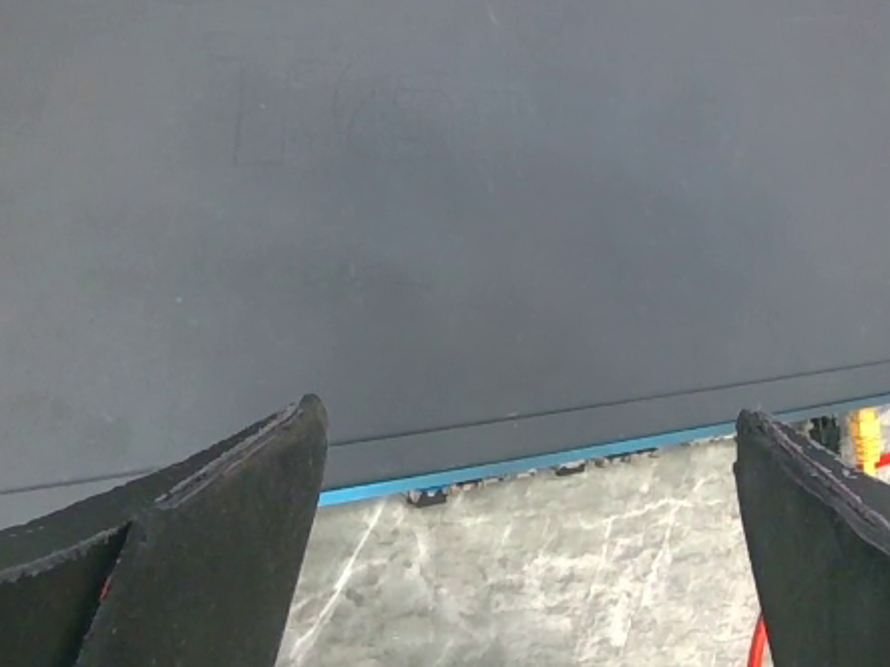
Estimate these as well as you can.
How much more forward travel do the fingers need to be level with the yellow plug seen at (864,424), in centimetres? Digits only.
13.8
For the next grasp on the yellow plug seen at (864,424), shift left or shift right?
right
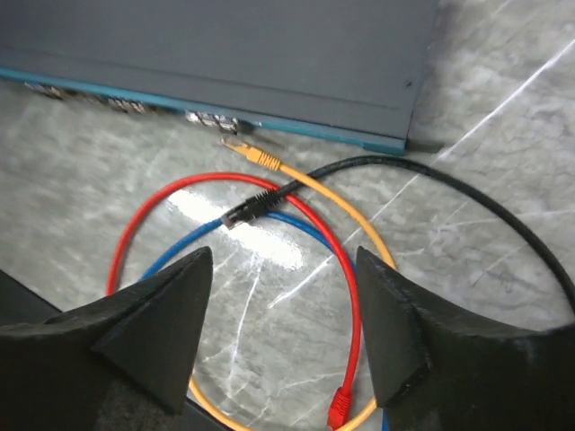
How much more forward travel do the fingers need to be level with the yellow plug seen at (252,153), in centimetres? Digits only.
10.7
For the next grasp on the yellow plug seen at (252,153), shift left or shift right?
left
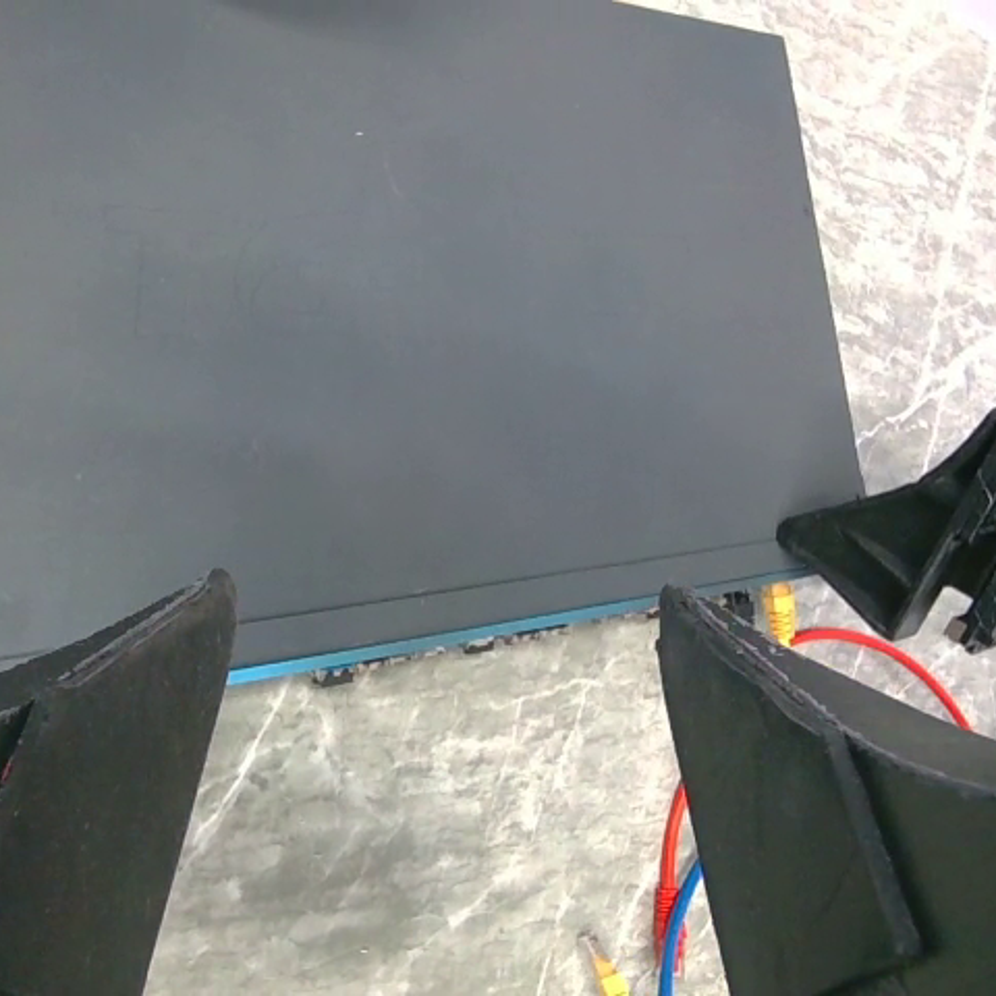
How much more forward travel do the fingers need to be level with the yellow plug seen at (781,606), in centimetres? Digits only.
13.8
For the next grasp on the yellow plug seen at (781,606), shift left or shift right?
right
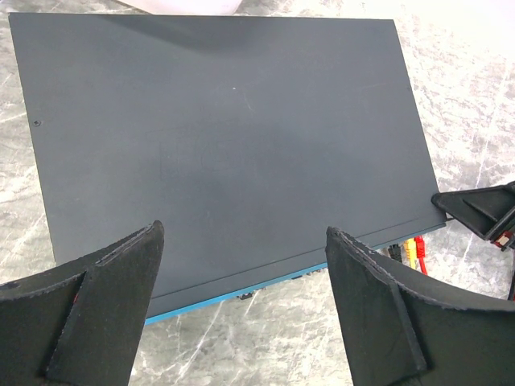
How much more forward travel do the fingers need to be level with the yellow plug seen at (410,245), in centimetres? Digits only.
12.7
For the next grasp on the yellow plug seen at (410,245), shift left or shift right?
right
